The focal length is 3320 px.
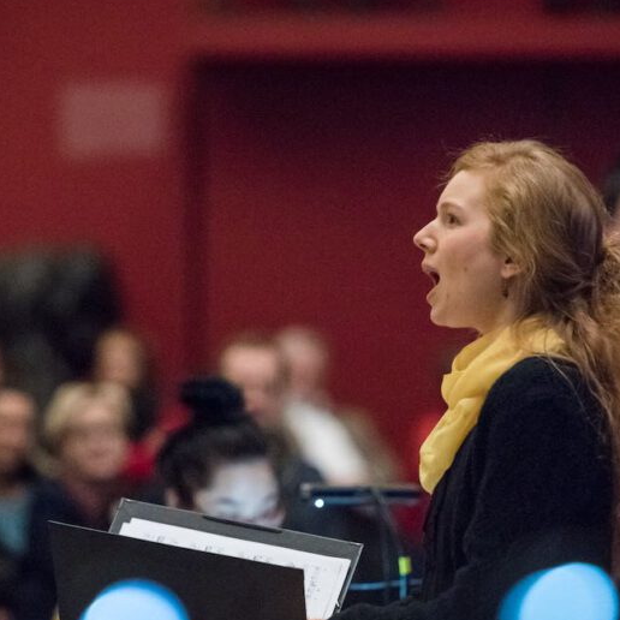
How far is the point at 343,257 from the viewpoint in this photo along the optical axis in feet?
53.5

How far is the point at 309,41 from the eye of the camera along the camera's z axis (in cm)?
1536

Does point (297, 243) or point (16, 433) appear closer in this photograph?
point (16, 433)

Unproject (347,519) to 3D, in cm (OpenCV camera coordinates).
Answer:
(8, 45, 707)

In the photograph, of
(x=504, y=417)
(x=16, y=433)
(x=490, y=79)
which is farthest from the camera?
(x=490, y=79)

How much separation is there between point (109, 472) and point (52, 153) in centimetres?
725

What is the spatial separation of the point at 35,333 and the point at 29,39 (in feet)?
6.95

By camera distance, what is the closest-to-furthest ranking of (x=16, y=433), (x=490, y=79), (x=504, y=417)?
(x=504, y=417)
(x=16, y=433)
(x=490, y=79)

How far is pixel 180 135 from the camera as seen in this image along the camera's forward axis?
16644 millimetres

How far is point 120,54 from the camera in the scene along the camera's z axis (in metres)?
16.6

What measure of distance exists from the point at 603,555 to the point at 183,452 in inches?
88.3

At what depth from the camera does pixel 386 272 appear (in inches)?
639

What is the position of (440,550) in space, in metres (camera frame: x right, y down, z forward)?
(0.16, 0.29, 3.95)

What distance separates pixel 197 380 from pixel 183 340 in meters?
10.2

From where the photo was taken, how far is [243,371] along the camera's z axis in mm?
9685

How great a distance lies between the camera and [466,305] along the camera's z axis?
403cm

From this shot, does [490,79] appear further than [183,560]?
Yes

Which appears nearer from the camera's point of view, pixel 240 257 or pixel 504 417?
pixel 504 417

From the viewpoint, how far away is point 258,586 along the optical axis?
4.03 metres

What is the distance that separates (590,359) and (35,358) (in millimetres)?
10961

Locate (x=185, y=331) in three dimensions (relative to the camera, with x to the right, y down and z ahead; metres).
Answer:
(-0.62, 0.10, 16.48)

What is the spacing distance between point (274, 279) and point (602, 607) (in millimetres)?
12769

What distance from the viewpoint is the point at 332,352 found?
16.4m
